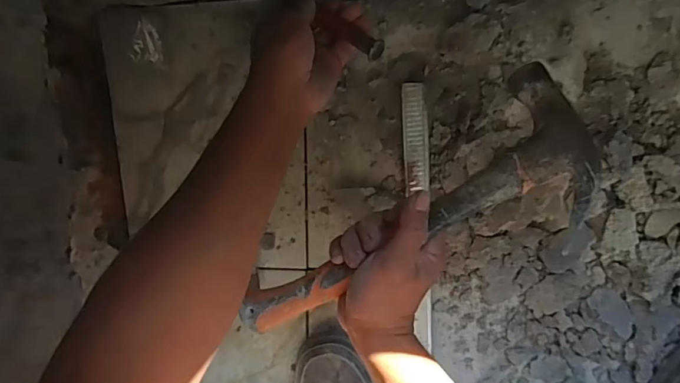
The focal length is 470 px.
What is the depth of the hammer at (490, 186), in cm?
37.2
